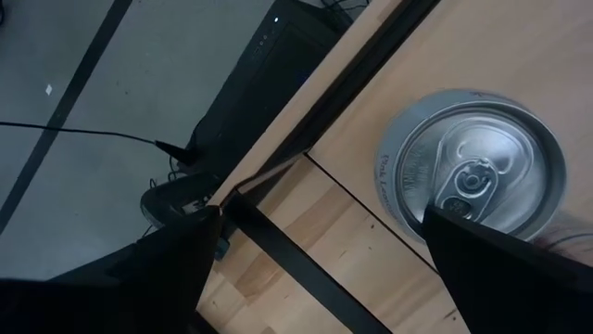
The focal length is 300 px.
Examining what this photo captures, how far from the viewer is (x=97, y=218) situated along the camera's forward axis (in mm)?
1441

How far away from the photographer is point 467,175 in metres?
0.105

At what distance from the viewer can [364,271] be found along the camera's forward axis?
0.285 m

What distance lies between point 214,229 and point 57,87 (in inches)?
66.87

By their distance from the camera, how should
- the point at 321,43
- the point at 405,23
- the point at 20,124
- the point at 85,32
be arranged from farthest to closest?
the point at 20,124
the point at 85,32
the point at 321,43
the point at 405,23

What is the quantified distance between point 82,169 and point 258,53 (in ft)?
4.094

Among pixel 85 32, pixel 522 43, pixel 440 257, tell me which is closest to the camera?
pixel 440 257

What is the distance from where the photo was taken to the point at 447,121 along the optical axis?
0.104 metres

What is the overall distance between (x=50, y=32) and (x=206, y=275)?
68.61 inches

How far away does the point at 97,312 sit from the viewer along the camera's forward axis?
50 millimetres

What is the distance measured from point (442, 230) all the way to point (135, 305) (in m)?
0.087

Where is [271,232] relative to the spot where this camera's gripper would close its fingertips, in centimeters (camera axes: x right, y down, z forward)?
(-2.0, 0.4, 0.2)

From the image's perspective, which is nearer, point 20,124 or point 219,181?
point 219,181

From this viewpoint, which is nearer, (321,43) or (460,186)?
(460,186)

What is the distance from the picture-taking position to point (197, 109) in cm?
123.4

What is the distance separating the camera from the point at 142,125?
1.300 metres

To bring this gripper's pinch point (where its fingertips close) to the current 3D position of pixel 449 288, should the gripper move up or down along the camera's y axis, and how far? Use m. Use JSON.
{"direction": "down", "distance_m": 0.018}

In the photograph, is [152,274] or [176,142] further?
[176,142]

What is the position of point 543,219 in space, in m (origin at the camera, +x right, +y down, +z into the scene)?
(0.090, 0.018, 0.109)

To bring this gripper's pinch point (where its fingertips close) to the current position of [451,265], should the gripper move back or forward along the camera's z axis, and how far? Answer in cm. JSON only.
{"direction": "back", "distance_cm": 1.8}

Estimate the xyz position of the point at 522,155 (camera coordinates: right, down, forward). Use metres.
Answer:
(0.076, -0.005, 0.101)

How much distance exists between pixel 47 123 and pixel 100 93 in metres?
0.348

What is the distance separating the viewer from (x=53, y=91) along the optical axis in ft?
4.491

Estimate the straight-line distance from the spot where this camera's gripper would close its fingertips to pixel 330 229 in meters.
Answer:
0.182

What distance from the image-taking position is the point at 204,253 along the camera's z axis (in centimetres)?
9.2

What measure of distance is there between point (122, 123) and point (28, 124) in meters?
0.537

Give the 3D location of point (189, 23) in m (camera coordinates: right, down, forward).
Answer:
(-0.427, -0.574, 1.169)
